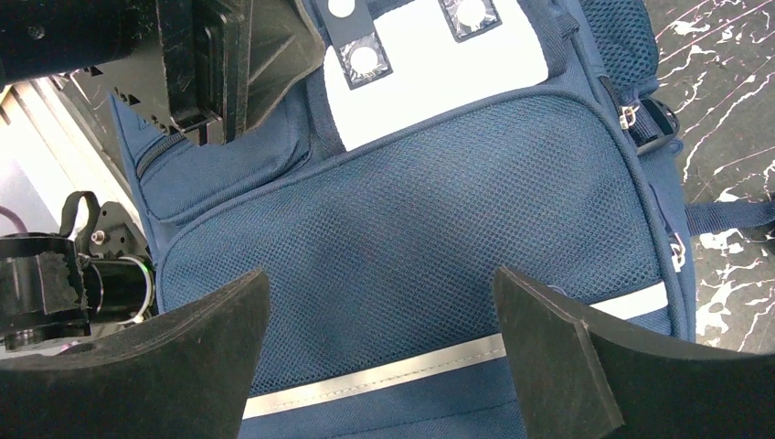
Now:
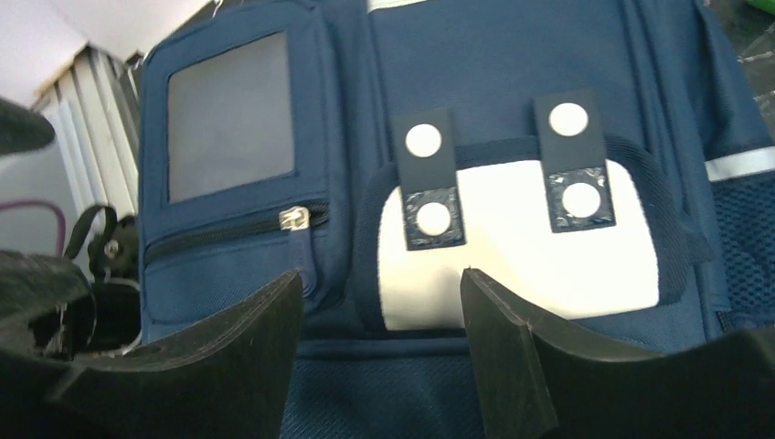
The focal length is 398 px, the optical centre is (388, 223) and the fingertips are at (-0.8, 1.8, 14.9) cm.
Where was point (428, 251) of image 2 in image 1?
[366, 85]
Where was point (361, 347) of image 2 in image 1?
[330, 163]
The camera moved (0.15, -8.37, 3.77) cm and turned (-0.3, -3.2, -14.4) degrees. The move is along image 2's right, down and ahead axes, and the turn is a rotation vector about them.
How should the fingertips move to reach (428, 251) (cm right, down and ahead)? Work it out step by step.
Same point in image 1: (366, 85)
Lens distortion: small
Corrected for the turn = (366, 85) rotated by (0.3, 3.2, 14.4) degrees = (423, 84)
Parallax in y = 84 - 251 = -167 px
Pixels from centre = 84 - 223 = -139 px
Depth = (focal length · move down - pixels from centre · move ahead) / parallax = (398 · (-8.37) - (-139) · 3.77) / (-167) = (-3331.26 - (-524.03)) / (-167) = -2807.23 / (-167) = 16.8 cm
Right of the camera = (x - centre x) · depth / focal length = (428 - 388) · 16.8 / 398 = 1.7 cm
Down from the camera = (y - centre y) · depth / focal length = (251 - 223) · 16.8 / 398 = 1.2 cm
From the fingertips = (right, down, depth) - fingertips = (1.7, 1.2, 16.8) - (-0.8, 1.8, 14.9) = (2.5, -0.6, 1.9) cm
Between the fingers? no
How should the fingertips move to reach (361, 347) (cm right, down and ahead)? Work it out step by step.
Same point in image 1: (330, 163)
Lens distortion: small
Corrected for the turn = (330, 163) rotated by (0.3, 3.2, 14.4) degrees = (369, 152)
Parallax in y = 152 - 347 = -195 px
Pixels from centre = 152 - 223 = -71 px
Depth = (focal length · move down - pixels from centre · move ahead) / parallax = (398 · (-8.37) - (-71) · 3.77) / (-195) = (-3331.26 - (-267.67)) / (-195) = -3063.59 / (-195) = 15.7 cm
Right of the camera = (x - centre x) · depth / focal length = (361 - 388) · 15.7 / 398 = -1.1 cm
Down from the camera = (y - centre y) · depth / focal length = (347 - 223) · 15.7 / 398 = 4.9 cm
From the fingertips = (right, down, depth) - fingertips = (-1.1, 4.9, 15.7) - (-0.8, 1.8, 14.9) = (-0.3, 3.1, 0.8) cm
Between the fingers? no
